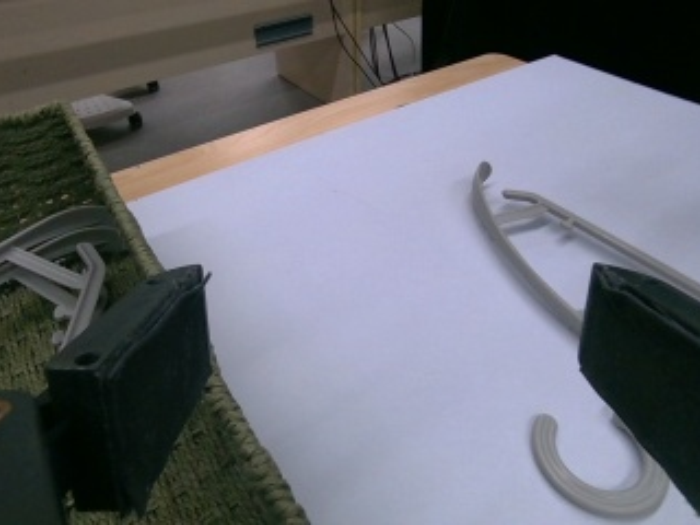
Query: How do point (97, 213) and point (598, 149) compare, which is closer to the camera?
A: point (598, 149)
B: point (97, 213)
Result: B
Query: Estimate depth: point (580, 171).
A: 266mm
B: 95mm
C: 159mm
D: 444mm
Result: D
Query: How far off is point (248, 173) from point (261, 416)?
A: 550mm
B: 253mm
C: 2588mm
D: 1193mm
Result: B
